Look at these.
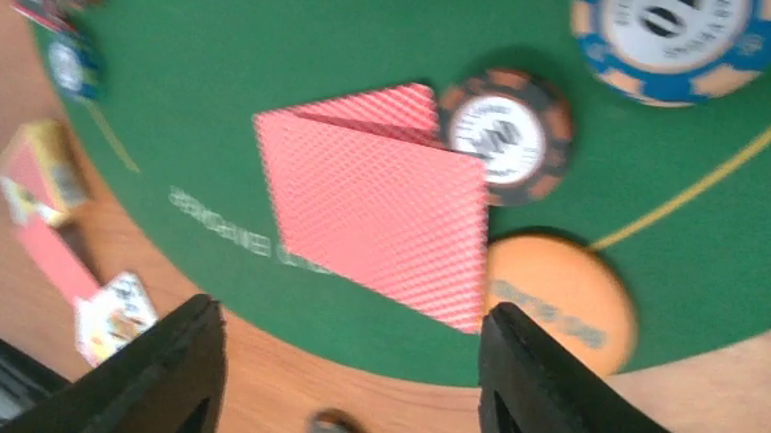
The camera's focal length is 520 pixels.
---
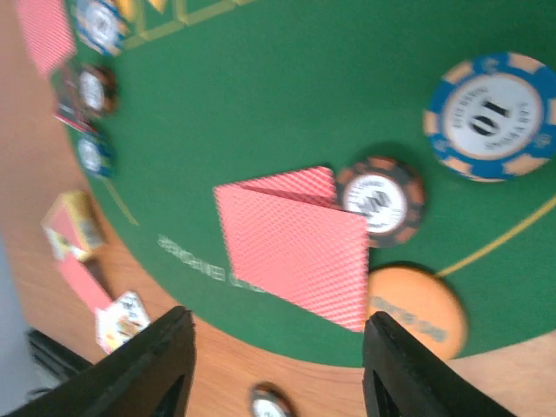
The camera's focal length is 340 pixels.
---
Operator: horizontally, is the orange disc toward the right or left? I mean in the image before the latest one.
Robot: right
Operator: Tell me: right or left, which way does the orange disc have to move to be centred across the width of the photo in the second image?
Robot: left
